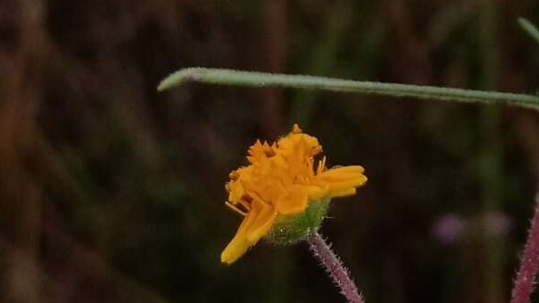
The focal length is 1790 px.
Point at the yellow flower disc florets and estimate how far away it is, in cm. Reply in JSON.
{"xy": [283, 190], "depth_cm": 13.8}
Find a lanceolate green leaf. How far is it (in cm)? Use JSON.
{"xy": [350, 84], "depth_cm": 13.3}
